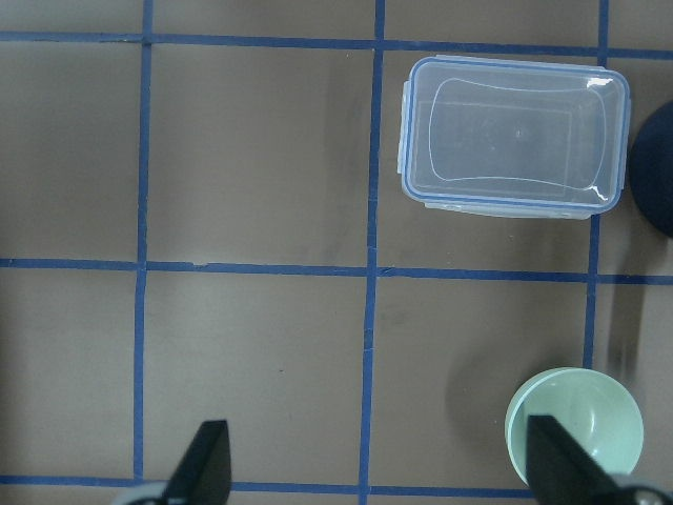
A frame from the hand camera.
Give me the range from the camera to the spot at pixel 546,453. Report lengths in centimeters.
Its depth is about 13.1 centimeters.
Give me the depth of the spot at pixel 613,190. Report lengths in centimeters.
I'd estimate 44.5 centimeters.
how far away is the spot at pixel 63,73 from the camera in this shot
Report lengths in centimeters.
Looks like 51.1 centimeters.
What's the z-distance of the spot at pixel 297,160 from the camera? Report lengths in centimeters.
51.8 centimeters, roughly.
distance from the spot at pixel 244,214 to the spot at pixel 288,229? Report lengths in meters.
My estimate is 0.050 meters.
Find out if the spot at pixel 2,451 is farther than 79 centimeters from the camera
no
